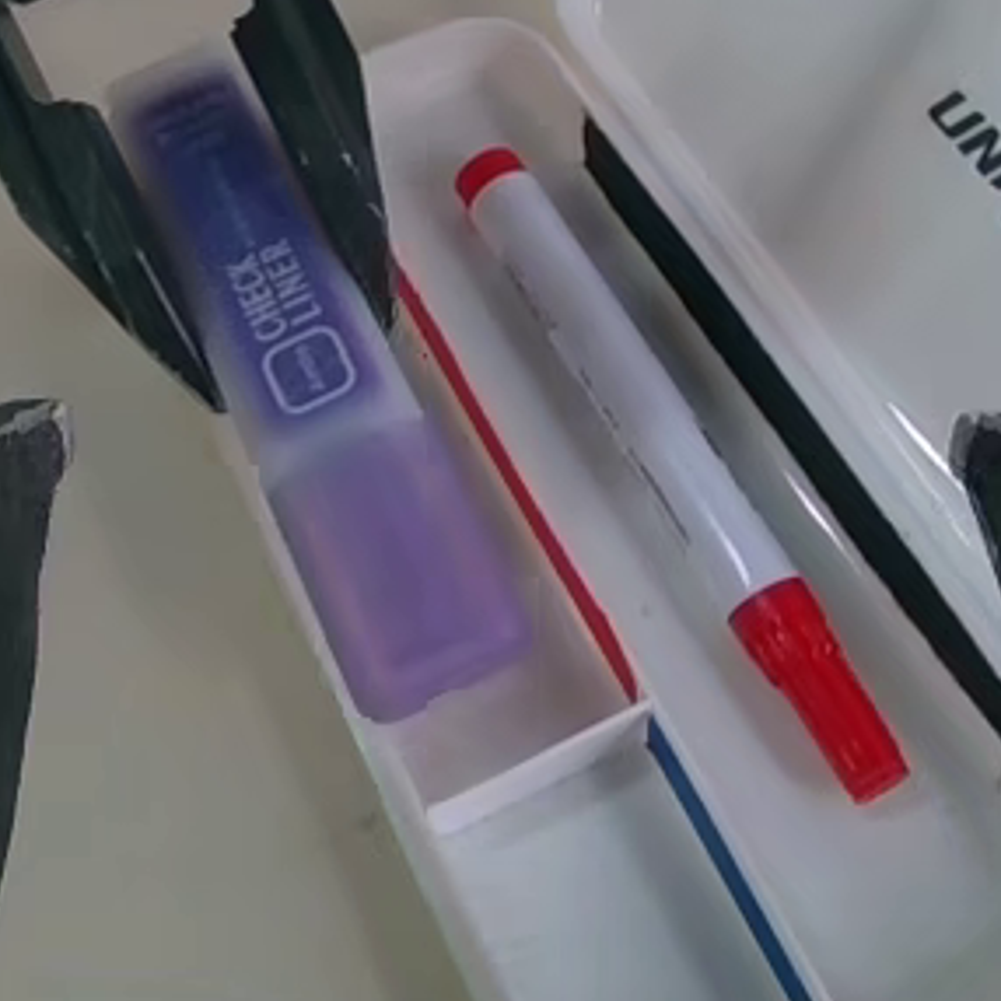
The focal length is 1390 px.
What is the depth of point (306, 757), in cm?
20.4
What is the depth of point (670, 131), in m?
0.26
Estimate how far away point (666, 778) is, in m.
0.20
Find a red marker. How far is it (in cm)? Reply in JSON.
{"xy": [743, 561], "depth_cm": 21.1}
